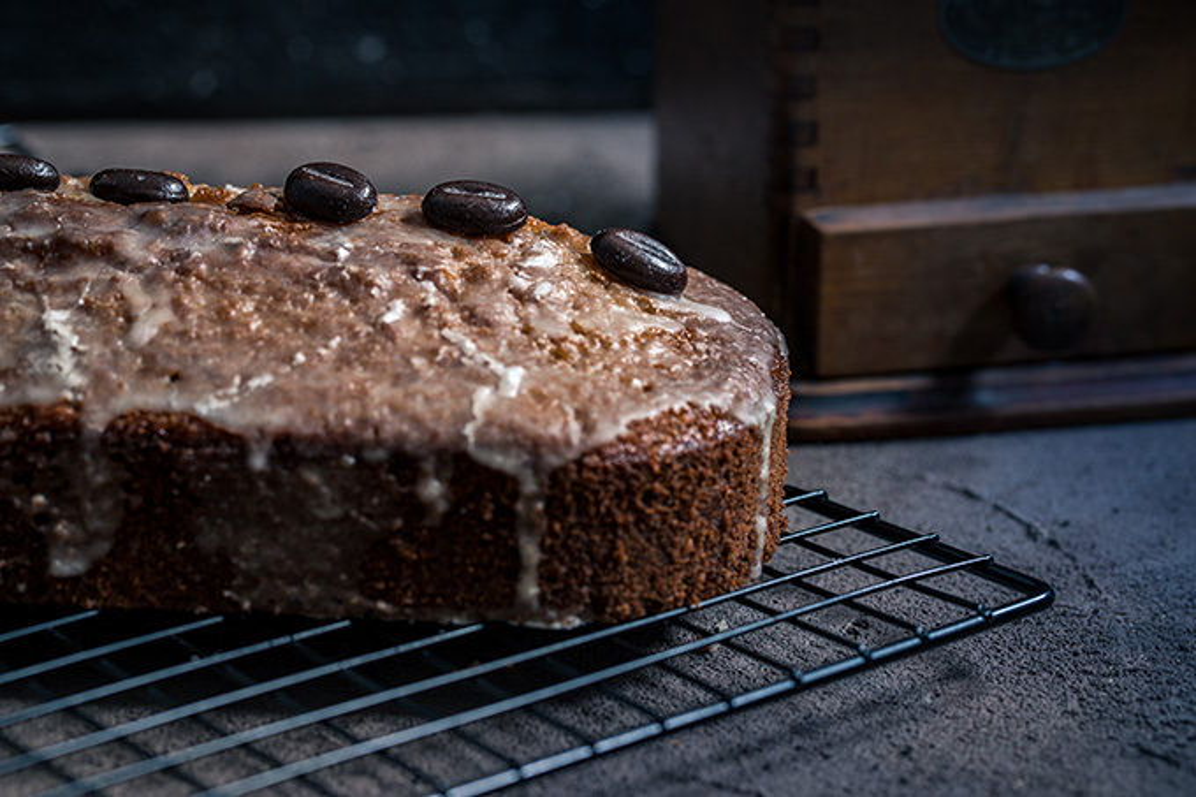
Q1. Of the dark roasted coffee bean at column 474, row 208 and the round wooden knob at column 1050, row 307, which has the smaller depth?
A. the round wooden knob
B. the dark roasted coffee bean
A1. B

